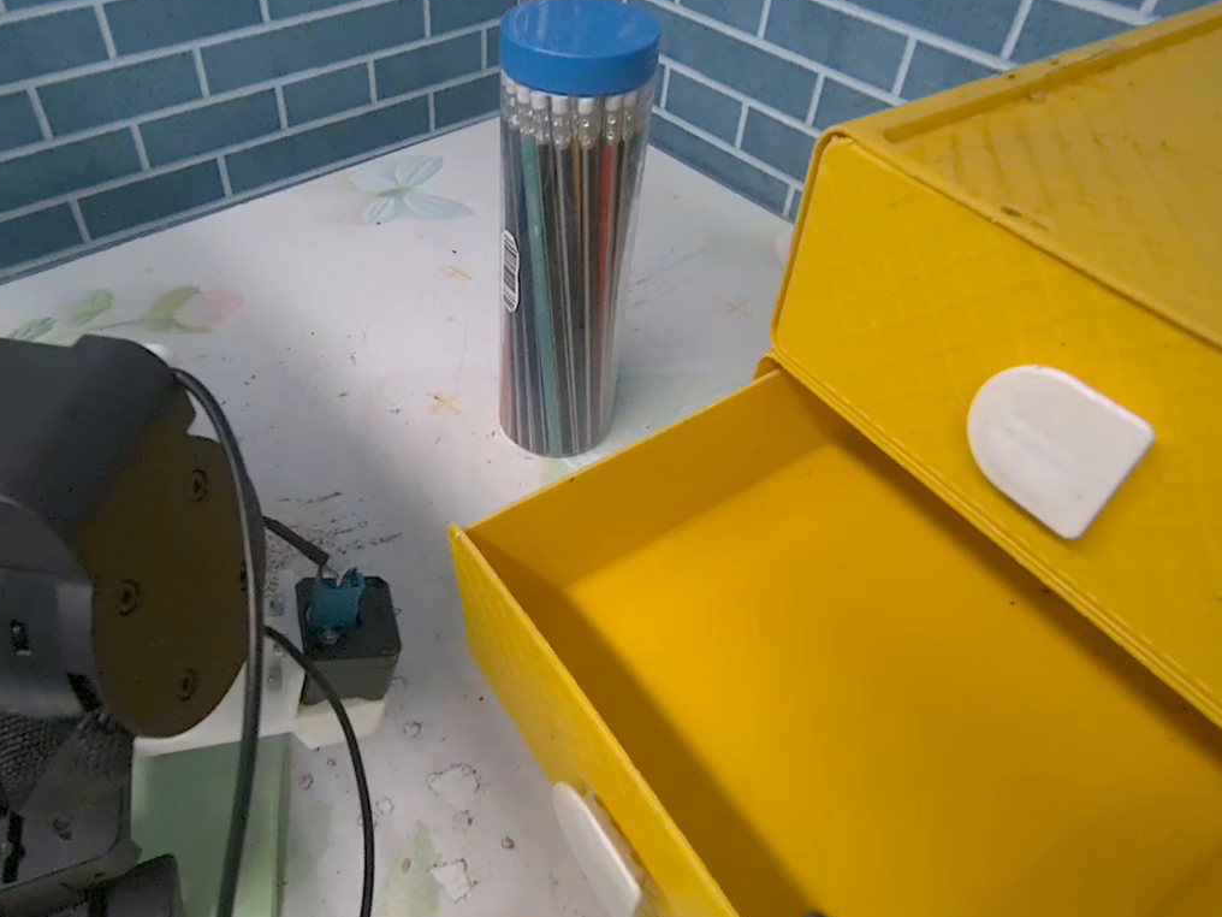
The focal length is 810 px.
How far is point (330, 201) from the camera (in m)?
0.656
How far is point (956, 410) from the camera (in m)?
0.227
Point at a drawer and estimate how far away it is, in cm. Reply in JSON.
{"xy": [854, 731], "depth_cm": 27.3}
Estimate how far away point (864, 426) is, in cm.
25.6
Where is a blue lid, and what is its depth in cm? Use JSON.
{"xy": [573, 43], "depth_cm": 32.8}
